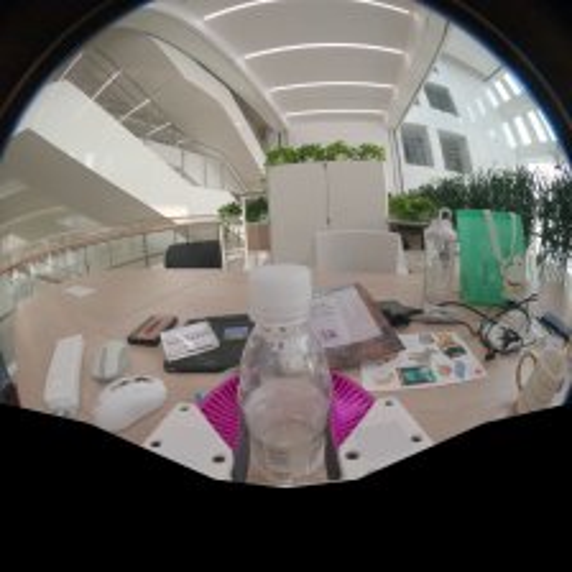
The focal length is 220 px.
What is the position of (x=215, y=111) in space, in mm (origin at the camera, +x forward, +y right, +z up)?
(3694, -1633, 3959)

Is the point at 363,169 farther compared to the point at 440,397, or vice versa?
the point at 363,169

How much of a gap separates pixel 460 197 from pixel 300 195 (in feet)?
9.013

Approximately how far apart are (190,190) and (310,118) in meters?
5.319

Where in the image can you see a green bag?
(491, 248)

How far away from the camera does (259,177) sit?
6.155 m

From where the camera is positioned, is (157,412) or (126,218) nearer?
(157,412)

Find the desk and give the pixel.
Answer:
[77,312]

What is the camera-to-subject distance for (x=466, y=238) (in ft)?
1.389

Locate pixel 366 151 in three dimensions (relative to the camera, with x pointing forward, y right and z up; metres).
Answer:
(2.379, 1.022, 1.718)

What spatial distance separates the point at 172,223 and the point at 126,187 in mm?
1250

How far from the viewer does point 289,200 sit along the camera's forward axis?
105.35 inches

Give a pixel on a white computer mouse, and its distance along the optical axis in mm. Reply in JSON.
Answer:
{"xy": [128, 399], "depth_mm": 177}

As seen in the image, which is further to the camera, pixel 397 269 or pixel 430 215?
pixel 430 215

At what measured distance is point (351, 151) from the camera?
2.415 m

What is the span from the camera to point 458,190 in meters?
2.633

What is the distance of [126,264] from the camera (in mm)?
3355

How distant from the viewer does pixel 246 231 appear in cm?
297.0

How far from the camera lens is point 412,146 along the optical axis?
16.947ft

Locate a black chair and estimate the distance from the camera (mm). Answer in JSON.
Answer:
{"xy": [195, 254], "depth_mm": 1383}

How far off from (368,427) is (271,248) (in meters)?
2.898

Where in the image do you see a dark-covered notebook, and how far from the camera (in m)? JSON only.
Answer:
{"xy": [210, 361], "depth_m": 0.299}
